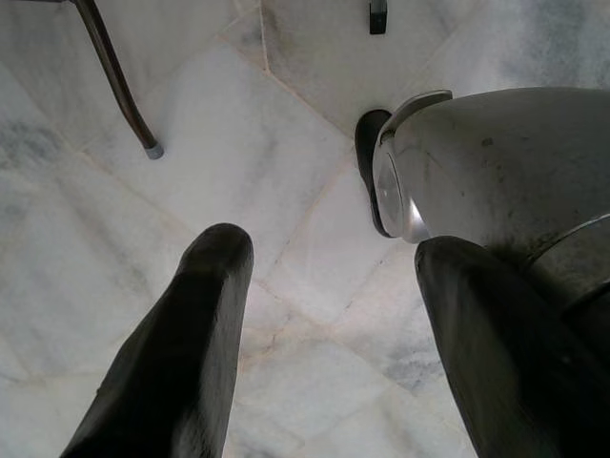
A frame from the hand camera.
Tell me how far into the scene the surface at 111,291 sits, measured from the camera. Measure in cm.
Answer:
69.5 centimeters or so.
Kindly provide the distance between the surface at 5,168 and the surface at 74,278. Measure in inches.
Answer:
Approximately 8.3 inches.
